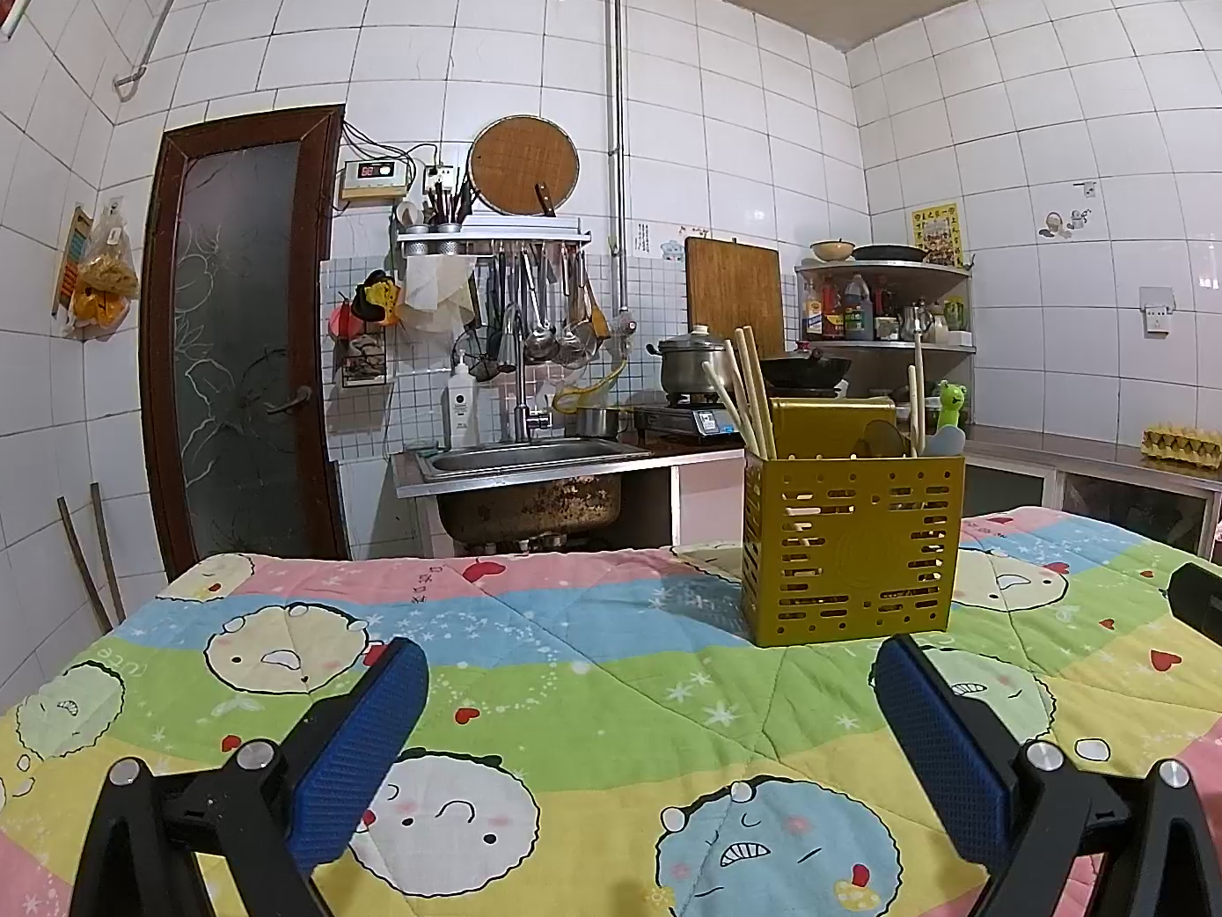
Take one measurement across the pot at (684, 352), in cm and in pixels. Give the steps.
True span ≈ 17.5 cm
Edge pixels: (683, 336), (705, 394)
Apparent span = sqrt((705 - 683)^2 + (394 - 336)^2) = 62 px
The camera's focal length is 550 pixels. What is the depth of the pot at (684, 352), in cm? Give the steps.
Depth = focal length * true span / apparent span = 550 * 17.5 / 62 = 155.2 cm
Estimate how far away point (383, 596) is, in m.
0.433
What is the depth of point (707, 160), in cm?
180.2
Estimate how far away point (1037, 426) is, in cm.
170.3
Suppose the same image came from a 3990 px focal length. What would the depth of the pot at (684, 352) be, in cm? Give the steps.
Depth = focal length * true span / apparent span = 3990 * 17.5 / 62 = 1126.2 cm
